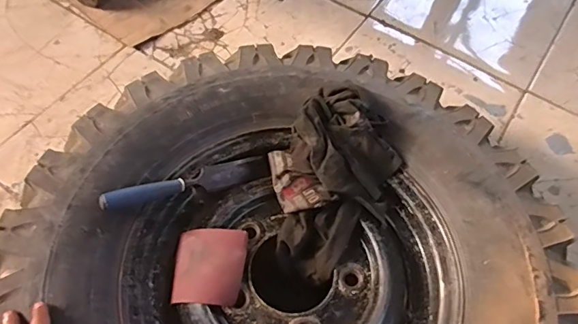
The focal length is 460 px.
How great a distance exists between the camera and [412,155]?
69.1 cm

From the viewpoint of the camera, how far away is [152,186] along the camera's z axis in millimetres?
640

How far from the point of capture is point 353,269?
640 millimetres

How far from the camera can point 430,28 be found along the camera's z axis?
112.6cm

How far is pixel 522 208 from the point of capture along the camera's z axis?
0.637m

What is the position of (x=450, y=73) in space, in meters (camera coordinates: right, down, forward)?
(0.368, -0.201, 1.049)

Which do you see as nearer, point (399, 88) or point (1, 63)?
point (399, 88)

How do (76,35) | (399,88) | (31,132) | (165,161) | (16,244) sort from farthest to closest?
(76,35) → (31,132) → (399,88) → (165,161) → (16,244)

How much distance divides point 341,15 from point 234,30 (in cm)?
26.5

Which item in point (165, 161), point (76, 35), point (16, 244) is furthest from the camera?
point (76, 35)

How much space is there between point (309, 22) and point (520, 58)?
0.501 metres

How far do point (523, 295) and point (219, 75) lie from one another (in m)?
0.528

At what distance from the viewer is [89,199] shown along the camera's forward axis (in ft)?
2.023

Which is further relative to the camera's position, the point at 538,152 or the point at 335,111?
the point at 538,152

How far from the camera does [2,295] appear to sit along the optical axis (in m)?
0.555

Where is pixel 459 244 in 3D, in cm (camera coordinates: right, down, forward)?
(23.3, 11.2, 63.2)

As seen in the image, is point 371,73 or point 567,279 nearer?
point 567,279

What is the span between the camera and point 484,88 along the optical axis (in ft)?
3.370

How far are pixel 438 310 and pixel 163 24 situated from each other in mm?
869

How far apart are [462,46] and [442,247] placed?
62.8 cm

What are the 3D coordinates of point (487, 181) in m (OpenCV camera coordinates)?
(0.281, 0.028, 0.656)

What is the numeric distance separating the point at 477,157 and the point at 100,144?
1.796 ft

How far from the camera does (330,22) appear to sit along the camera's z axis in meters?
1.113
